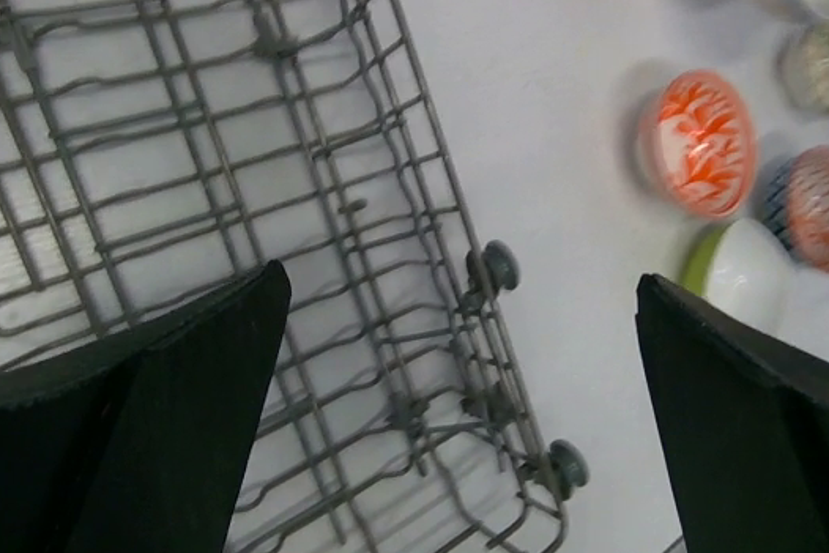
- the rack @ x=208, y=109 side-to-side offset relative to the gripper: left 14.9 centimetres
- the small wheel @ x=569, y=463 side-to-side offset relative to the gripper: right 5.2 centimetres
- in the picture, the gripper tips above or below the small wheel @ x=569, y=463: above
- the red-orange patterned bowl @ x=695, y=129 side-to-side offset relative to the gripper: right 17.9 centimetres
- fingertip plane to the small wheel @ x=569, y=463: 2.7 centimetres
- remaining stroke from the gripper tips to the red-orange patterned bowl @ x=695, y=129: 30.3 centimetres
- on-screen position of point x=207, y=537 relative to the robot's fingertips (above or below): below
